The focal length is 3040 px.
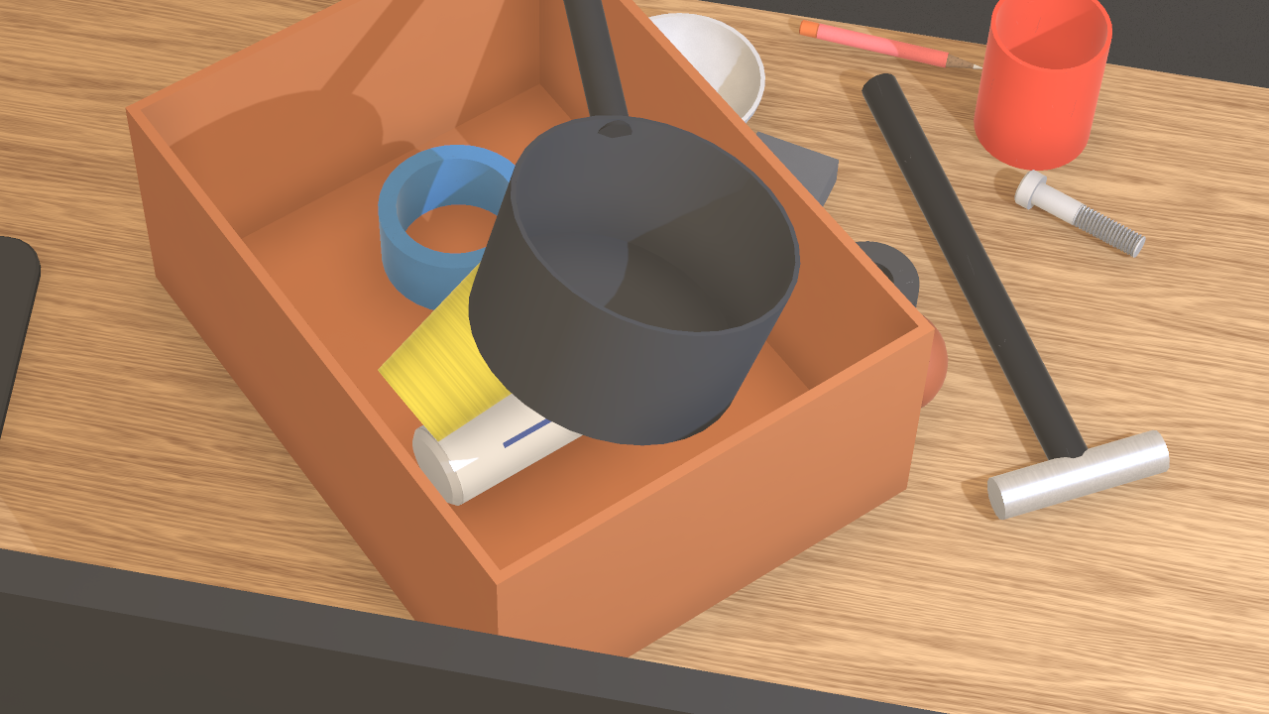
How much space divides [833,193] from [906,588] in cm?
30.3

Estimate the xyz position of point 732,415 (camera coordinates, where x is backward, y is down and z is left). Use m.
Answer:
(-1.900, 0.036, -0.061)

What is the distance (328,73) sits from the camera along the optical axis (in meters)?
1.901

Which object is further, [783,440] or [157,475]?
[157,475]

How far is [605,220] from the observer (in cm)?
180.2

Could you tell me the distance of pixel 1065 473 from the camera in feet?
6.078

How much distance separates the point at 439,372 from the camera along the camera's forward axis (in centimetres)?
177.7

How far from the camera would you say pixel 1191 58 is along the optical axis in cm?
256.0

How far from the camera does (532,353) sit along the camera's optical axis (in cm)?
167.7

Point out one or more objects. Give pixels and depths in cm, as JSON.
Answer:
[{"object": "pen", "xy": [882, 46], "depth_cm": 206.8}]

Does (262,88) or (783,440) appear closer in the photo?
(783,440)

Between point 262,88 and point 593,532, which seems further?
point 262,88

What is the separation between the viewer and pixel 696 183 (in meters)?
1.772

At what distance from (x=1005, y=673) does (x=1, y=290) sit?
67.6 cm

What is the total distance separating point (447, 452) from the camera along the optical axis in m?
1.817

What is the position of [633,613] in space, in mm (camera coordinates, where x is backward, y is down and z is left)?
(-1763, 148, 1)

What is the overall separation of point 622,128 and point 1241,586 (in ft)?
1.545

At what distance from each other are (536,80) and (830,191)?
21.3 centimetres
